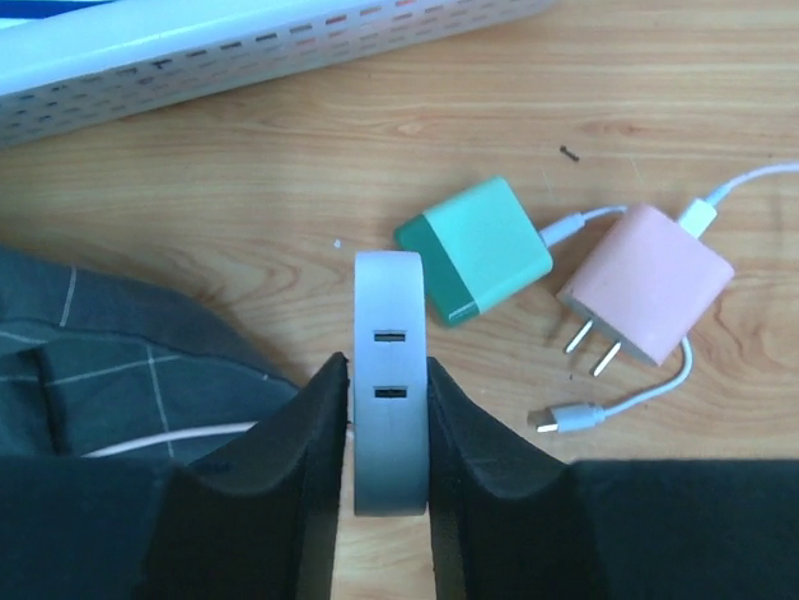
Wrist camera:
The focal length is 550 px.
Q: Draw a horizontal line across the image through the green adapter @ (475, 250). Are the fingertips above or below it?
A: below
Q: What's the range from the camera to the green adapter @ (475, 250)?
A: 0.191 metres
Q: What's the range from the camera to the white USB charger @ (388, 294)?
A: 0.124 metres
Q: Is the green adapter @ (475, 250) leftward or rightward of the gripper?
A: right
